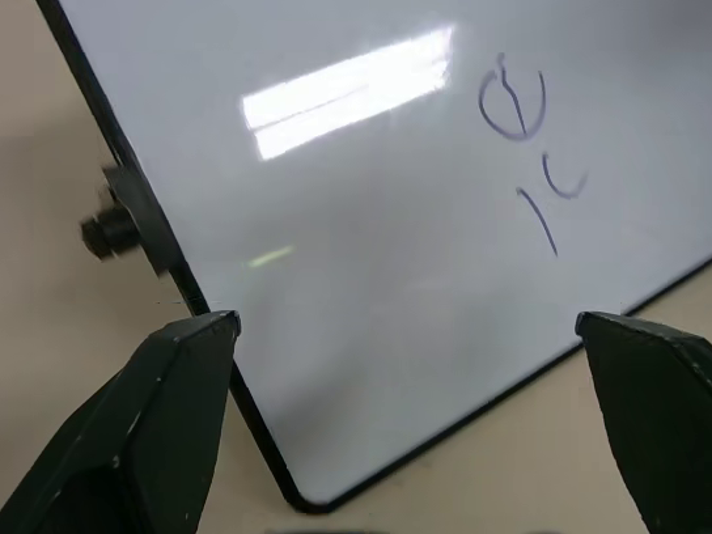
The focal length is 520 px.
Set the gripper width for the small black knob: how wide is it?
=> 0.014 meters
Tell me the distance between the camera and the small black knob.
=> 0.137 meters
